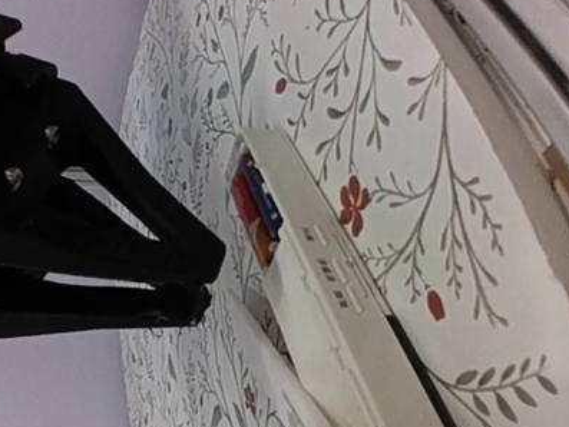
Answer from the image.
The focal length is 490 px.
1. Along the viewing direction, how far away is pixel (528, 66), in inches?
Approx. 3.9 in.
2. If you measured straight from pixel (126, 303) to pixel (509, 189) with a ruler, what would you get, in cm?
Approx. 11.5 cm.
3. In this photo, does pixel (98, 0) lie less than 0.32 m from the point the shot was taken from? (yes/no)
No.
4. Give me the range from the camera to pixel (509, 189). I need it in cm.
Approx. 10.4 cm.
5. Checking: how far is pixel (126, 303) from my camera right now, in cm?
Approx. 14.7 cm.
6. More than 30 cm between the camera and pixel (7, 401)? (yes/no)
Yes.
